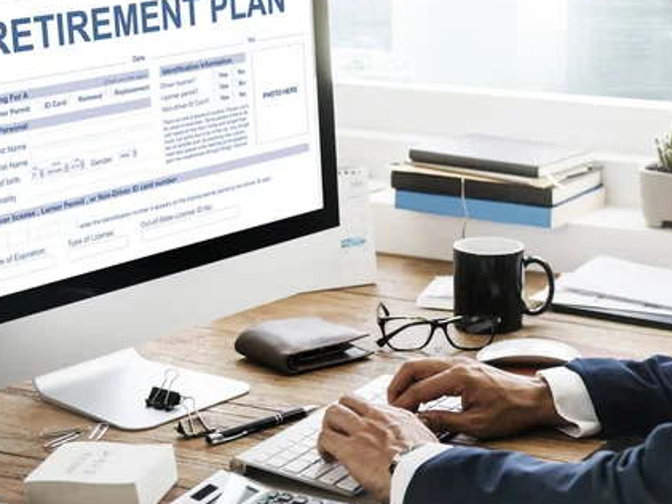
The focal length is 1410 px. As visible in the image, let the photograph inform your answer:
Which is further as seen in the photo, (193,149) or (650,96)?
(650,96)

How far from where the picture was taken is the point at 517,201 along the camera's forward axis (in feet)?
7.22

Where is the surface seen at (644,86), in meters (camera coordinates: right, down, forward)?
(0.54, -0.29, 2.45)

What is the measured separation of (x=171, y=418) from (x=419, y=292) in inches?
24.3

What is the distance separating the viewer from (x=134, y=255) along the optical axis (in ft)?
5.35

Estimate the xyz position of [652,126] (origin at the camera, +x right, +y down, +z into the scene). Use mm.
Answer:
(539, -214, 2382)

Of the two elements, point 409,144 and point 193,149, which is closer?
point 193,149

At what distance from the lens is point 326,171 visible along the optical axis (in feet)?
6.08

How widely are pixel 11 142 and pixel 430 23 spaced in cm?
127

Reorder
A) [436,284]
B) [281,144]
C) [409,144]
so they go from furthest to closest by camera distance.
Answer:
[409,144] → [436,284] → [281,144]

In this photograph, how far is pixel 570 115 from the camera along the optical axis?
2439 millimetres

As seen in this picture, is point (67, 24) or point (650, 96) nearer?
point (67, 24)

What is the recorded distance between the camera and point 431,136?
8.45 ft

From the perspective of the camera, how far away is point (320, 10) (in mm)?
1808

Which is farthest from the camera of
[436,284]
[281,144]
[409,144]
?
[409,144]

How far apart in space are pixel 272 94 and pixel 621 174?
0.81 meters

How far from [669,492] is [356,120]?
1563 mm

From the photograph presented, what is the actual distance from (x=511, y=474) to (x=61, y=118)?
63cm

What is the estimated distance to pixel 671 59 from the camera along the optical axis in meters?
2.42

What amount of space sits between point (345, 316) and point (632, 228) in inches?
20.0

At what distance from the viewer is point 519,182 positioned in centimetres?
219

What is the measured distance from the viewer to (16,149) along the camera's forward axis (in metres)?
1.50

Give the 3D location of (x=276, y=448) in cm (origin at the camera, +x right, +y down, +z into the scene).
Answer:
(-6, 21, 148)
